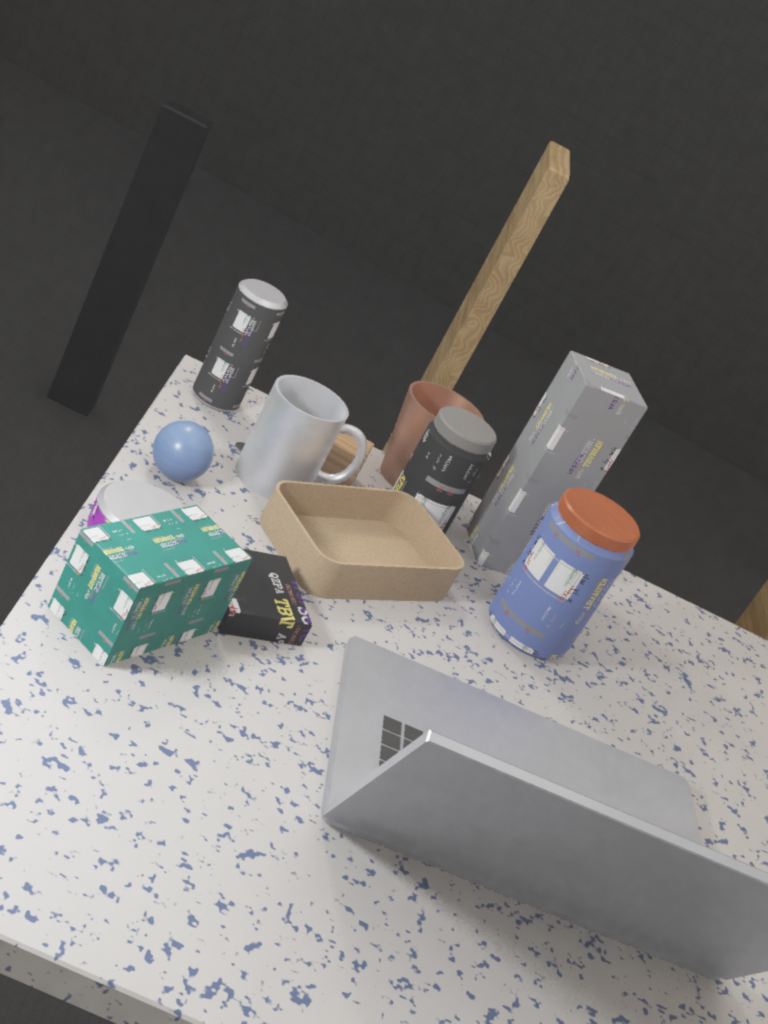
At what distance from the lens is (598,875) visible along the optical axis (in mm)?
953

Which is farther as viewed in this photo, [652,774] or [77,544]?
[652,774]

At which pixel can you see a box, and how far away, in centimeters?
[267,603], 116.9 centimeters

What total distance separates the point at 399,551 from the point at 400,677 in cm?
21.7

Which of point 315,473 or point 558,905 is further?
point 315,473

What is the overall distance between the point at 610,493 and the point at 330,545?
2.728 meters

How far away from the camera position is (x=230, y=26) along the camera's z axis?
440.8cm

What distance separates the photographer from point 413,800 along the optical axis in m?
0.932

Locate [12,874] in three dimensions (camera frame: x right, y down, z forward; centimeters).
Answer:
(-22.6, 22.1, 85.8)

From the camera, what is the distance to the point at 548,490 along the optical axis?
1.399 meters

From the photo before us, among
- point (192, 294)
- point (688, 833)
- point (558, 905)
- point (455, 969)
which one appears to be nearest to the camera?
point (455, 969)

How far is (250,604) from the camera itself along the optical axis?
1.157m

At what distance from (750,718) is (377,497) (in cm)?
44.5

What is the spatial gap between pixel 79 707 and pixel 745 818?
62.8cm

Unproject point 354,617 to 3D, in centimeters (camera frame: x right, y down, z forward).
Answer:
(-2.6, 9.4, 126.0)

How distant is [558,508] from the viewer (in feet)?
4.271

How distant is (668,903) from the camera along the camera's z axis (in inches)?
37.82

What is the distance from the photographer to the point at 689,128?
166.22 inches
